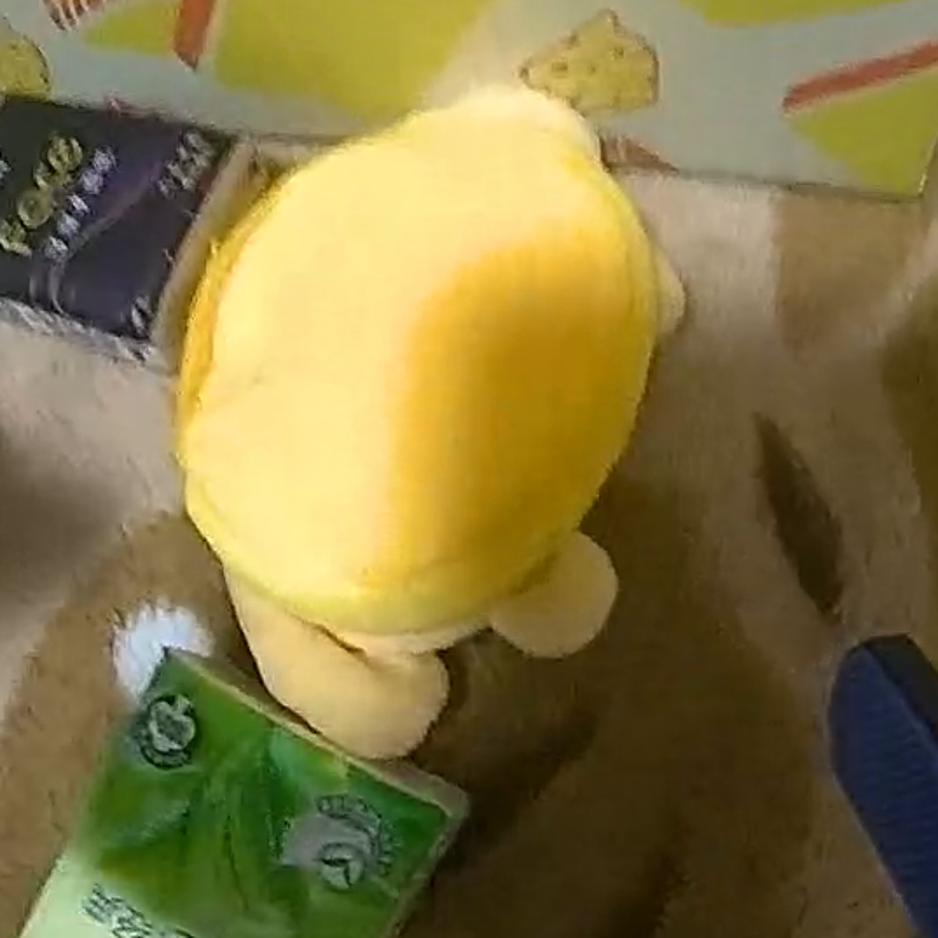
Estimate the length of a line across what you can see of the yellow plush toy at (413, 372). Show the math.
Actual size ≈ 8.9 cm
Opposite edges: (307, 159), (557, 659)
Apparent size = √((557 − 307)² + (659 − 159)²) = 559 px
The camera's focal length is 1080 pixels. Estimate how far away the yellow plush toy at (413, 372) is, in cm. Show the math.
Distance from the camera = focal length × actual size / apparent size = 1080 × 8.9 / 559 = 17.2 cm
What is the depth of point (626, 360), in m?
0.154
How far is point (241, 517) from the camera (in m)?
0.161
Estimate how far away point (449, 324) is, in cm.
15.8
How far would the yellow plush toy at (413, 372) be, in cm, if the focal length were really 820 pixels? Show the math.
Distance from the camera = focal length × actual size / apparent size = 820 × 8.9 / 559 = 13.1 cm
